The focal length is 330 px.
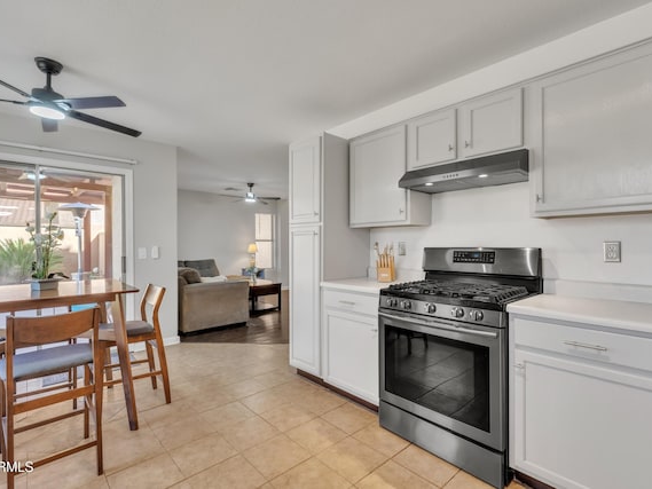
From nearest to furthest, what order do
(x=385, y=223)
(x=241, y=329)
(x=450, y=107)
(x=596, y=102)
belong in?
1. (x=596, y=102)
2. (x=450, y=107)
3. (x=385, y=223)
4. (x=241, y=329)

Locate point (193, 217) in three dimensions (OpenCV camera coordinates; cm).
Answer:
(-296, -61, 737)

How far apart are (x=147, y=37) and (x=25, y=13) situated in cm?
58

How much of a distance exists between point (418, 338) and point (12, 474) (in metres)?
2.16

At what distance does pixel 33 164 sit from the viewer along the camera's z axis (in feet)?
10.7

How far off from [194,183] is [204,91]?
4.21 m

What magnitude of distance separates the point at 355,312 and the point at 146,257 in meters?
2.75

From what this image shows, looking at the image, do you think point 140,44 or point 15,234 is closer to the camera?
point 140,44

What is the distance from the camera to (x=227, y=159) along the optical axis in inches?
191

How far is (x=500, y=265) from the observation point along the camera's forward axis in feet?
7.57

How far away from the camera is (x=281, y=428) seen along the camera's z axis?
223 centimetres

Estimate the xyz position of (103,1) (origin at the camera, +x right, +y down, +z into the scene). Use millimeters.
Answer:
(-1142, -1247, 1693)

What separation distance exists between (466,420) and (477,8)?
2197mm

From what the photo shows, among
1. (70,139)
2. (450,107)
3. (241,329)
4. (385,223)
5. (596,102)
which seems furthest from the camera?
(241,329)

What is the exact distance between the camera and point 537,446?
5.33 feet

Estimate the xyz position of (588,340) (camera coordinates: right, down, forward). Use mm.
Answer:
(1135, 417, 1477)

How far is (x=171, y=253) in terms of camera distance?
13.6ft

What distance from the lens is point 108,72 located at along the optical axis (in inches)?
93.3

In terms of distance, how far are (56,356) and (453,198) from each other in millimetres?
2817

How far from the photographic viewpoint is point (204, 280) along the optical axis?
5.15m

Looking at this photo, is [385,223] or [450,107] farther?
[385,223]

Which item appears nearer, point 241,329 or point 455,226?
point 455,226

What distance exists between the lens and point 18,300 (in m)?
1.81
